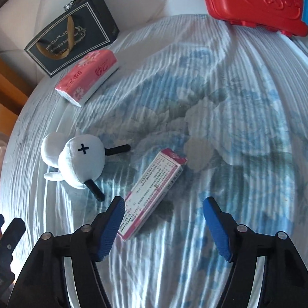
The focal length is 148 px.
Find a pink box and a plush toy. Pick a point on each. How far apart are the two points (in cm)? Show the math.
Pink box: pixel (152, 193), depth ≈ 14.2 cm
Plush toy: pixel (80, 161), depth ≈ 13.2 cm
Offset across the image ≈ 8.0 cm
Depth offset = 14.2 − 13.2 = 1.0 cm
Distance = √(offset across the image² + depth offset²) = √(8.0² + 1.0²) = 8.1 cm
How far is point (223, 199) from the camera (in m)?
0.14
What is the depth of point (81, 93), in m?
0.21
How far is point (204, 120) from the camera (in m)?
0.17
